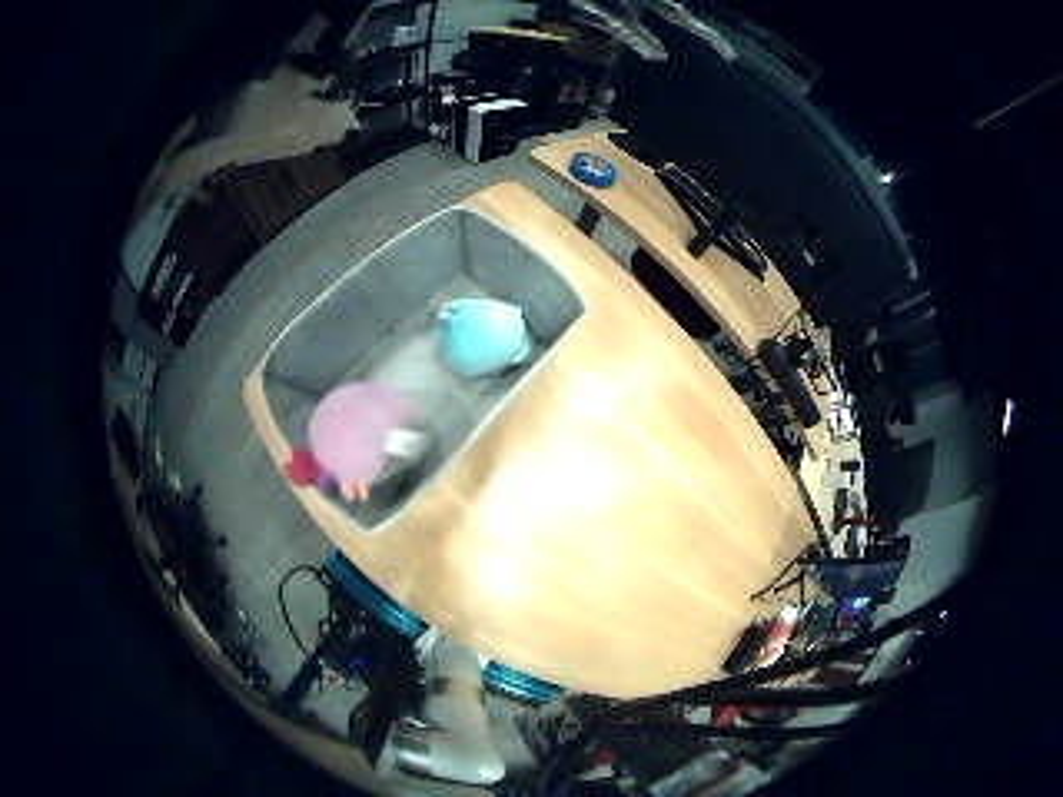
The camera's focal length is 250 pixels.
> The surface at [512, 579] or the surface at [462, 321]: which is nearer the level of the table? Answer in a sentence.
Of the surface at [512, 579] and the surface at [462, 321], the surface at [512, 579] is lower.
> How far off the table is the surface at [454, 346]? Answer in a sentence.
The surface at [454, 346] is 0.078 meters above the table.
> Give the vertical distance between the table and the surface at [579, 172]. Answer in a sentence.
The surface at [579, 172] is 0.085 meters above the table.
